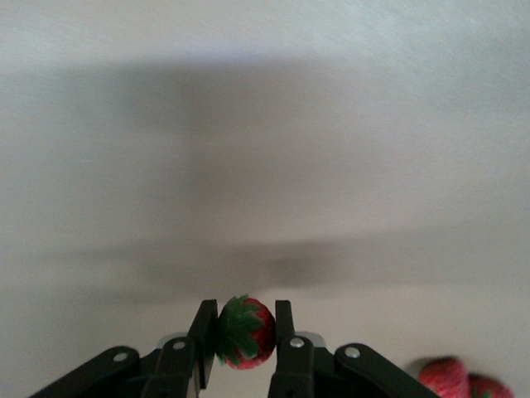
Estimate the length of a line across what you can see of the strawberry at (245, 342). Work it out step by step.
Actual size ≈ 3.1 cm
Edges: (245, 295), (245, 369)
Apparent size = 369 - 295 = 74 px
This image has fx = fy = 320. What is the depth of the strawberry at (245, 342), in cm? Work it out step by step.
Distance from the camera = focal length · actual size / apparent size = 320 · 3.1 / 74 = 13.4 cm
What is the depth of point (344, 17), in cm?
13.7
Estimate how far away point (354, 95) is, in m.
0.150
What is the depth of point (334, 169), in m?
0.166
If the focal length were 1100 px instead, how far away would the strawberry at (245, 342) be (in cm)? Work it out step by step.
Distance from the camera = focal length · actual size / apparent size = 1100 · 3.1 / 74 = 46.1 cm
